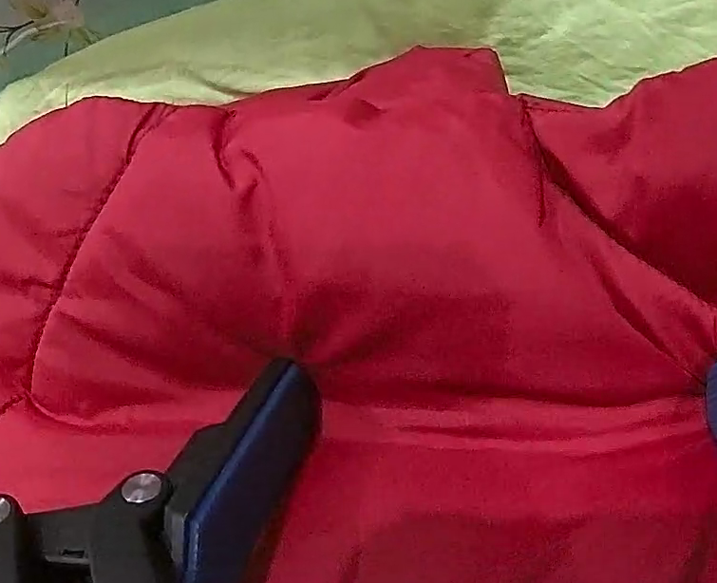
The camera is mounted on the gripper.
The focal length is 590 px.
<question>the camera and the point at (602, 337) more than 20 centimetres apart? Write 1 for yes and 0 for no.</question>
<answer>0</answer>
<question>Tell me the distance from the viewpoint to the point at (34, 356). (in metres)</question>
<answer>The point at (34, 356) sits about 0.152 metres away.</answer>
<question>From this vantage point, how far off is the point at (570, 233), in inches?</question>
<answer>Roughly 4.2 inches from the viewpoint.</answer>
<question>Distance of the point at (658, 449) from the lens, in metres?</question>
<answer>The depth is 0.104 metres.</answer>
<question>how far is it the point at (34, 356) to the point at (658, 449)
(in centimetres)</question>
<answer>Best guess: 16.1 centimetres.</answer>
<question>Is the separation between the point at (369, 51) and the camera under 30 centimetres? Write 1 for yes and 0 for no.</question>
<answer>1</answer>
